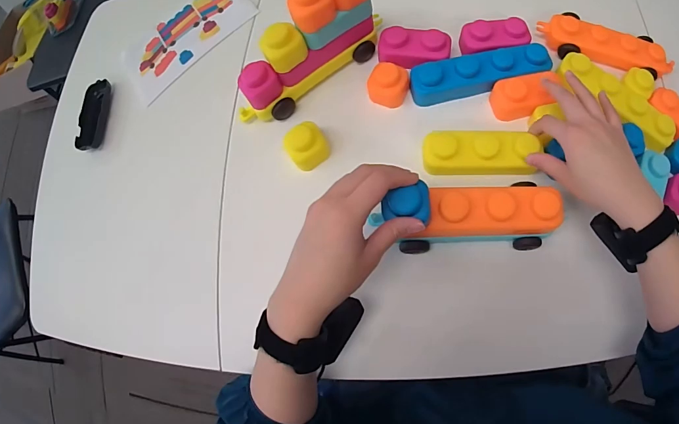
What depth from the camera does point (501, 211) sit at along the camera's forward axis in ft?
1.173

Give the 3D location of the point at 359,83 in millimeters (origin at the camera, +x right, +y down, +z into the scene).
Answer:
(21, -158, 484)

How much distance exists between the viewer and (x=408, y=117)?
0.468 meters

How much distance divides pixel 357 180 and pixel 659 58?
17.83 inches

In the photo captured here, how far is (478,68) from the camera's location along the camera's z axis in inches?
16.71

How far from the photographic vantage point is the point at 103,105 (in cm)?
52.0

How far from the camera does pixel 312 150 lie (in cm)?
44.8

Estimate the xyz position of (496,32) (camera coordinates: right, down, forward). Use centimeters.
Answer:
(18.2, -22.2, 43.4)

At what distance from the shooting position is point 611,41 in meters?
0.411

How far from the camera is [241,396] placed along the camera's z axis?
349mm

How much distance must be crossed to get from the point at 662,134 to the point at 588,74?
4.85 inches

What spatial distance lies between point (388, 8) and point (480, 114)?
19.4 cm

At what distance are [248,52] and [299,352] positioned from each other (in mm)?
407

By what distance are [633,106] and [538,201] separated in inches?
8.19

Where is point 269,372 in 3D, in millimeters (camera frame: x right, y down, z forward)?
(-66, 133, 322)

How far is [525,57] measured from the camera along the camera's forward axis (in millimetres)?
419

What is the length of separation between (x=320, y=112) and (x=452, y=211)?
21.2cm

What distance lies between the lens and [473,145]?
408 mm
